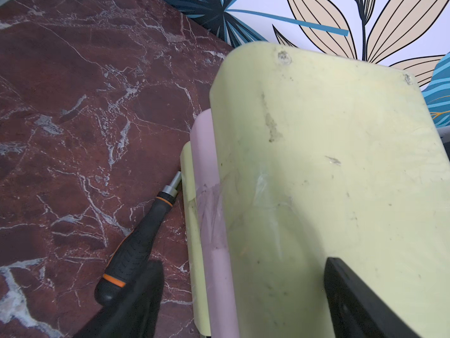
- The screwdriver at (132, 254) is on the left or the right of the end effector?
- Left
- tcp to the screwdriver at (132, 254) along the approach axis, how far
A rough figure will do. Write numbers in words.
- Ten centimetres
